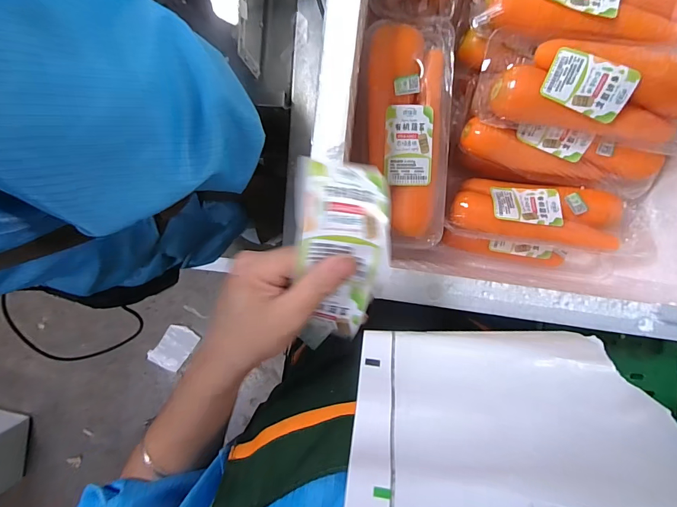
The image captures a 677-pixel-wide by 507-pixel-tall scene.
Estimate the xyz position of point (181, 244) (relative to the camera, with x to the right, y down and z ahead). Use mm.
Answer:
(-213, -12, 505)

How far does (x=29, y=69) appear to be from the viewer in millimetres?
194

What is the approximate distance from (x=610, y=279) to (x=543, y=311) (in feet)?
0.828

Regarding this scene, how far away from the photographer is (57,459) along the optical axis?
1534mm

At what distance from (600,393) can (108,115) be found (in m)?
0.284

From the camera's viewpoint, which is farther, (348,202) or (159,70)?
(159,70)

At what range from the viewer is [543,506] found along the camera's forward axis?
0.284ft

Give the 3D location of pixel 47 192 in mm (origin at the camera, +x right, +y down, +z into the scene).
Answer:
(-174, -37, 222)

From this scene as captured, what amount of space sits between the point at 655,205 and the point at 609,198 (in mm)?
47

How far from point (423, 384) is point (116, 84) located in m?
0.249

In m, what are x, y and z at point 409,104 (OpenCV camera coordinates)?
(0.072, -0.151, 0.377)

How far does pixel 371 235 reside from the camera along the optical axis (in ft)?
0.766

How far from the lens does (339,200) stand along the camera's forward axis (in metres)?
0.222

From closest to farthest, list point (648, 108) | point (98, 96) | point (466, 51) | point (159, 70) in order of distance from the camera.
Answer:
point (98, 96)
point (159, 70)
point (648, 108)
point (466, 51)

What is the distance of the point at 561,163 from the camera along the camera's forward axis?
43.0 cm

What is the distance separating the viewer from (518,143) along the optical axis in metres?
0.416

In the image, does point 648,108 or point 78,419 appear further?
point 78,419

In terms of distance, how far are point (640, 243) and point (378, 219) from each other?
15.65 inches

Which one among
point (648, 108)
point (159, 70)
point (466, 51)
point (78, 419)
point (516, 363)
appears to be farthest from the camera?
point (78, 419)

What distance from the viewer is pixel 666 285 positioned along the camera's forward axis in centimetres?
40.6

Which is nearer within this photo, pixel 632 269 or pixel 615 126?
pixel 615 126

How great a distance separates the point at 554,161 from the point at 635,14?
152 mm

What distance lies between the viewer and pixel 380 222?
0.758 ft
